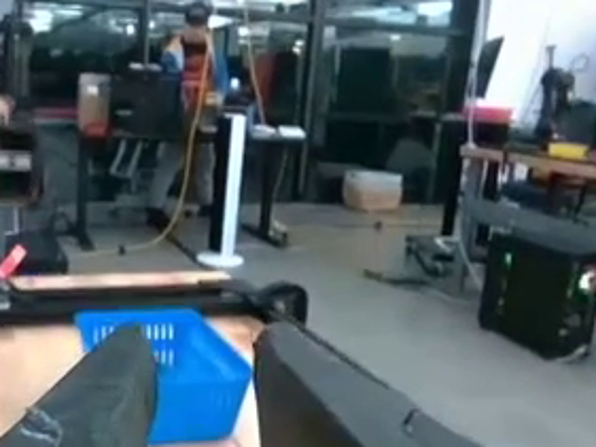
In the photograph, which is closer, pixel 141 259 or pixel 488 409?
pixel 488 409

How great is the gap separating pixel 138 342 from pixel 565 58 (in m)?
4.68

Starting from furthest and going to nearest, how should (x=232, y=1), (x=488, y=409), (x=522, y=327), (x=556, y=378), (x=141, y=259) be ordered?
(x=232, y=1) → (x=141, y=259) → (x=522, y=327) → (x=556, y=378) → (x=488, y=409)

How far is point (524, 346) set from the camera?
3398mm

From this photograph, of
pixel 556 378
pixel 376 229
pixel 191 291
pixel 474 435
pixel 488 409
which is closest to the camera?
pixel 191 291

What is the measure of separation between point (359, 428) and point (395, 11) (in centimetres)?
491.3

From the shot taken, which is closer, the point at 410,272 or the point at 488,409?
the point at 488,409

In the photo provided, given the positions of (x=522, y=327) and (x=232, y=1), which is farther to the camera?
(x=232, y=1)

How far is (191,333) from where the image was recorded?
61.1 cm

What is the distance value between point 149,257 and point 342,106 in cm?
171.9

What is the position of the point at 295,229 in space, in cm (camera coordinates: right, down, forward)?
(-3.5, 4.7, 506.9)

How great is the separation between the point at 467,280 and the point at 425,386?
147.0cm

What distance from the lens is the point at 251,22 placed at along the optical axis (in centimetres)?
421.0

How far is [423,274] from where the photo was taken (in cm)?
441.4

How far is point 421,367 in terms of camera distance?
3.01 meters

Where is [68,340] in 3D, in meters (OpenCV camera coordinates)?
(-0.230, 0.118, 0.668)

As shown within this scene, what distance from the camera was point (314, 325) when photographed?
11.048ft

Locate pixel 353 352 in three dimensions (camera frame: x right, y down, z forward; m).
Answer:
(0.223, 0.558, 3.079)

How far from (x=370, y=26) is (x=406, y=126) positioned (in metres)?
0.78

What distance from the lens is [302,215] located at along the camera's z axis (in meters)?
5.28

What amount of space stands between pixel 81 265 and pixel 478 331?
2003 mm

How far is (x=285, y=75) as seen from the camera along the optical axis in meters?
4.37

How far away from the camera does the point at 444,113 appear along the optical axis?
501.7cm
